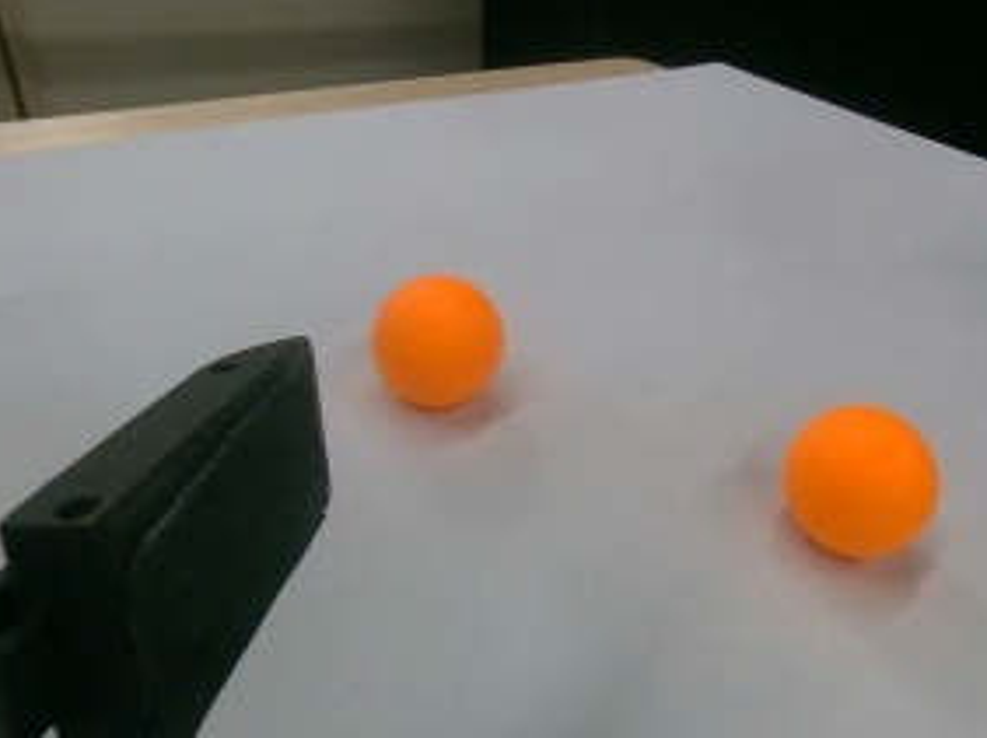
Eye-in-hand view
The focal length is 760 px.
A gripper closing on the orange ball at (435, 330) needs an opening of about 0.04 m.
